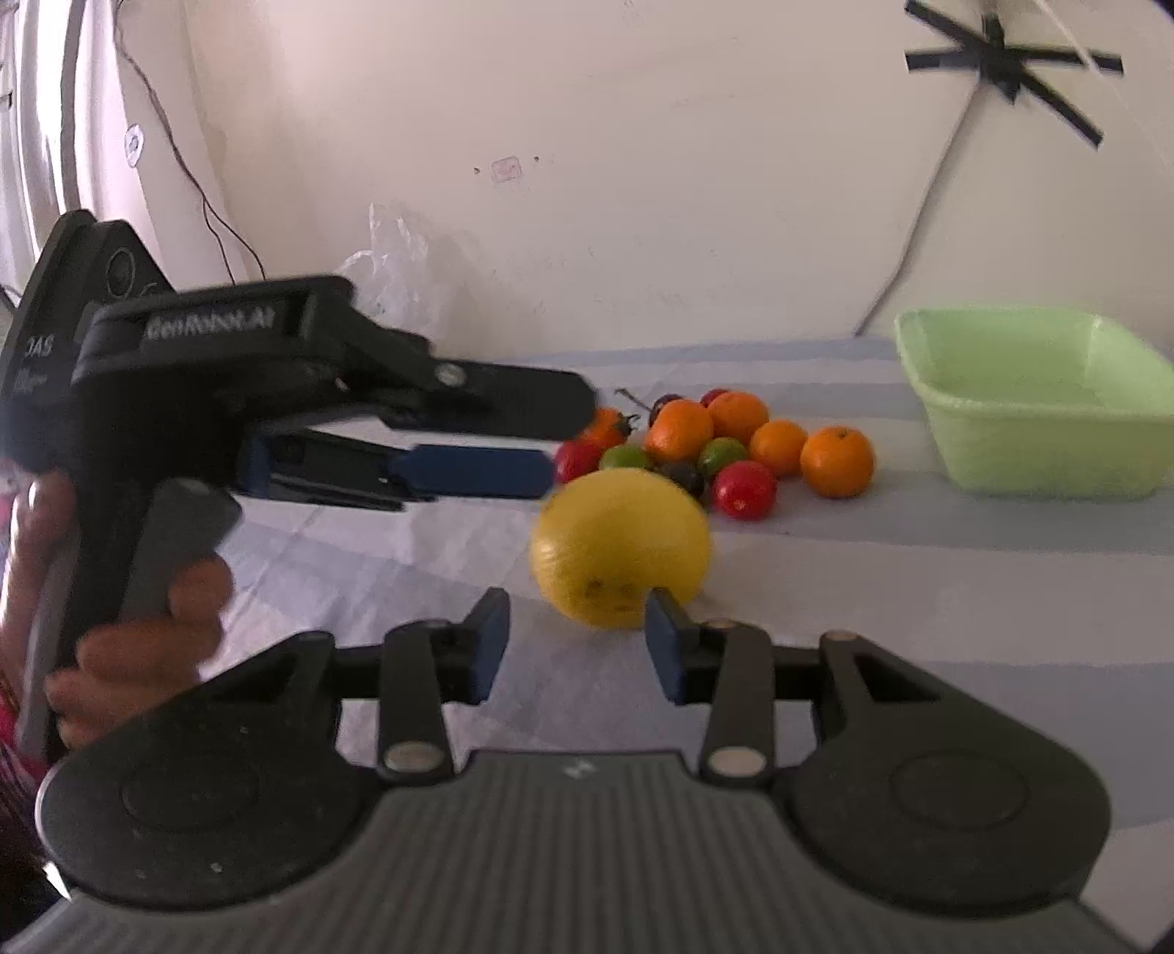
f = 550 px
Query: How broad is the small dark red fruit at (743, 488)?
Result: Around 31 mm
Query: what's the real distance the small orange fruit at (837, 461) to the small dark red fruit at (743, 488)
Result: Around 49 mm
